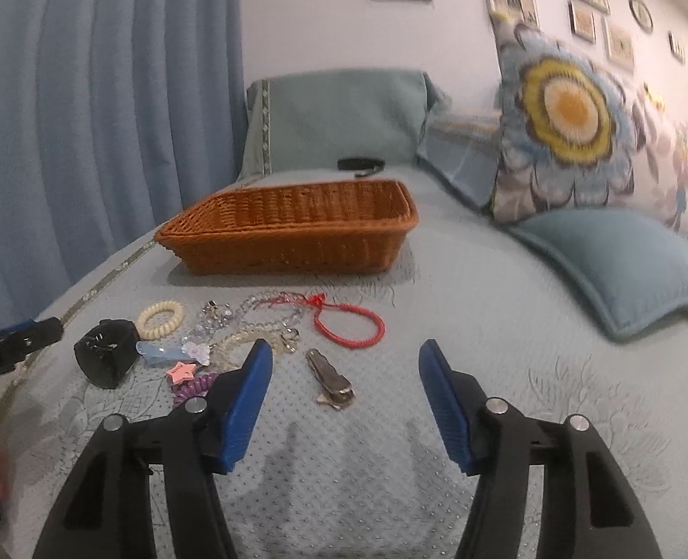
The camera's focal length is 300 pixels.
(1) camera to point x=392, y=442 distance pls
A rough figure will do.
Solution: 15 centimetres
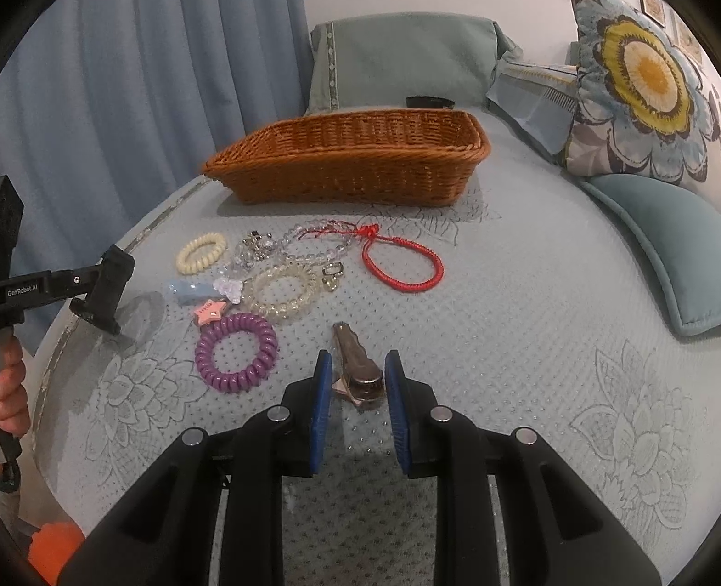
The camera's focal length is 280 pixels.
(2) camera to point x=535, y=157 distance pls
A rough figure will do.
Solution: 39 centimetres
